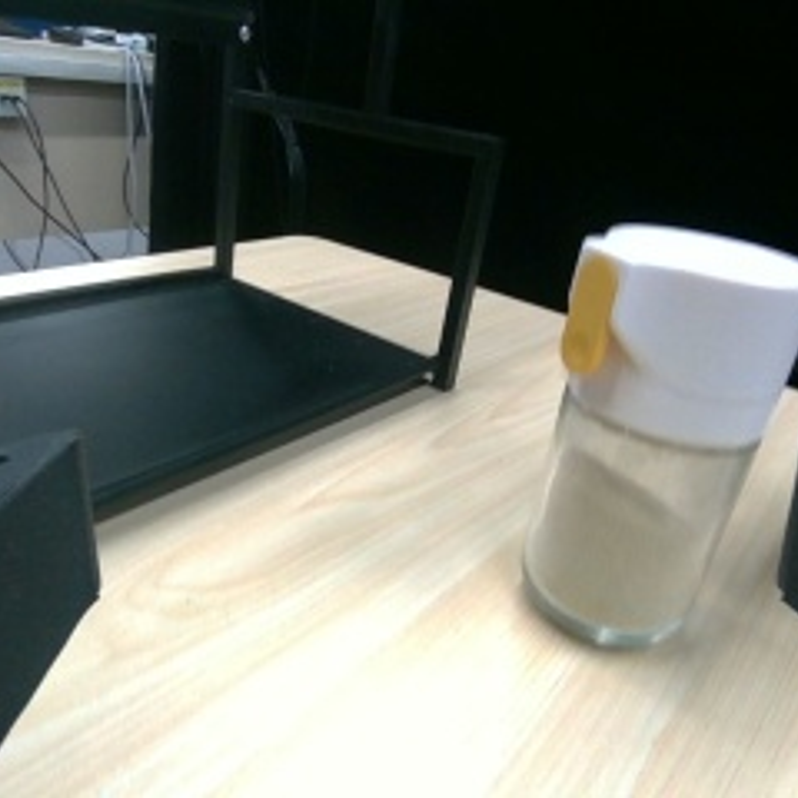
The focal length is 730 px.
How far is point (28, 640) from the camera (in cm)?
7.6
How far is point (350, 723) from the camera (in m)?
0.19
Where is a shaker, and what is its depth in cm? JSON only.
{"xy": [660, 433], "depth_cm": 19.2}
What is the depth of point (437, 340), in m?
0.47
